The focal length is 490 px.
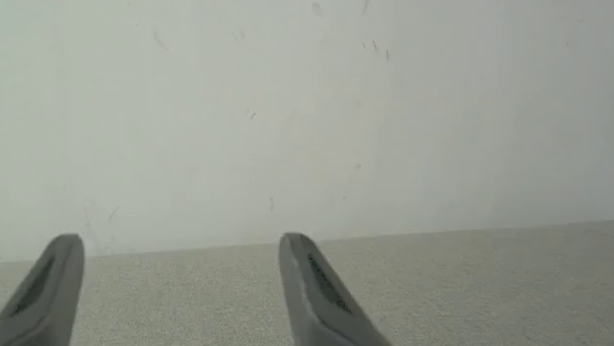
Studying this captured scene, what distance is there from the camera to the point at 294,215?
71.6 cm

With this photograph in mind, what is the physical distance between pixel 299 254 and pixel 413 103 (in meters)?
0.637

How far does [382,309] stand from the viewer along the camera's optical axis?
1.369ft

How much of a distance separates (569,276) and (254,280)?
288 mm

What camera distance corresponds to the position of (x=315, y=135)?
0.684 metres

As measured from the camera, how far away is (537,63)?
74.0 centimetres

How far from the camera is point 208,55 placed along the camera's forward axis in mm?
608

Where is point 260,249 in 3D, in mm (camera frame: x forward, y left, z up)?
(532, 51, -85)

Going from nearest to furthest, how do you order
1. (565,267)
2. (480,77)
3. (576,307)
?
(576,307), (565,267), (480,77)

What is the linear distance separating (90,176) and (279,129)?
0.867ft

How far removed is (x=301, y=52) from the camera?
2.101ft

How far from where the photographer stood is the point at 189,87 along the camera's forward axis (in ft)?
2.013

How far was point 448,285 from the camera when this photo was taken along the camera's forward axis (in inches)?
18.29

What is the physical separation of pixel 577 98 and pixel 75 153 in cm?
70.5

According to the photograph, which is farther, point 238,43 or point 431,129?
point 431,129

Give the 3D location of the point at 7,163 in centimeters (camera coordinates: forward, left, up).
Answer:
(57.7, 39.1, 1.3)

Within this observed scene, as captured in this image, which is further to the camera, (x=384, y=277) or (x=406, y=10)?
(x=406, y=10)

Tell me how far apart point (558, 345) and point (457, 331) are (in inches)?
2.61

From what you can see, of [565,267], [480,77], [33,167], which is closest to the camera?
[565,267]

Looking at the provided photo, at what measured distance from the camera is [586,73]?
76.7 cm

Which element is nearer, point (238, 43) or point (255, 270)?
point (255, 270)

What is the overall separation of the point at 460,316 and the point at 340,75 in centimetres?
35.8

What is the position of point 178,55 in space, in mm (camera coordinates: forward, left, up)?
(597, 160, 148)
